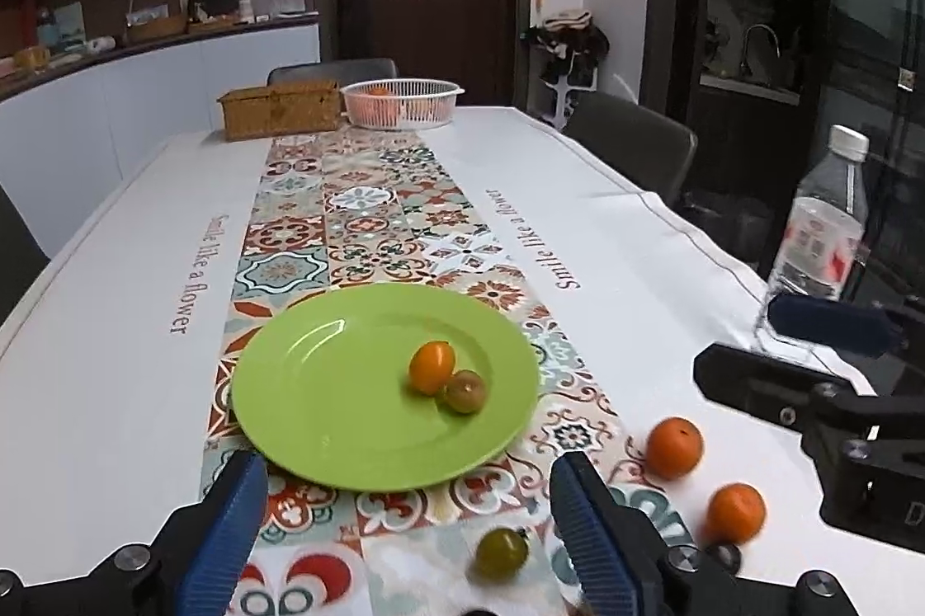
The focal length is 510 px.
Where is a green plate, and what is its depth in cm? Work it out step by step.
Position in the image: (332, 411)
Opposite edges: (230, 387), (541, 387)
Apparent size = 541 − 230 = 311 px
True size ≈ 21.4 cm
Depth = focal length × true size ÷ apparent size = 510 × 21.4 ÷ 311 = 35.1 cm
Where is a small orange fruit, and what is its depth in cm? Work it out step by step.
Position in the image: (431, 366)
Opposite edges: (416, 393), (445, 342)
Apparent size = √((445 − 416)² + (393 − 342)²) = 59 px
True size ≈ 4.1 cm
Depth = focal length × true size ÷ apparent size = 510 × 4.1 ÷ 59 = 35.4 cm
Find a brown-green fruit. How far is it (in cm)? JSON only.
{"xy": [464, 391], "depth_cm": 32.8}
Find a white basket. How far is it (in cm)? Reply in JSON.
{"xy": [403, 102], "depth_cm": 94.3}
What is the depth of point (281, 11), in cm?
176.2
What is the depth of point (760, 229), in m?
1.906
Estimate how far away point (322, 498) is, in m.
0.288
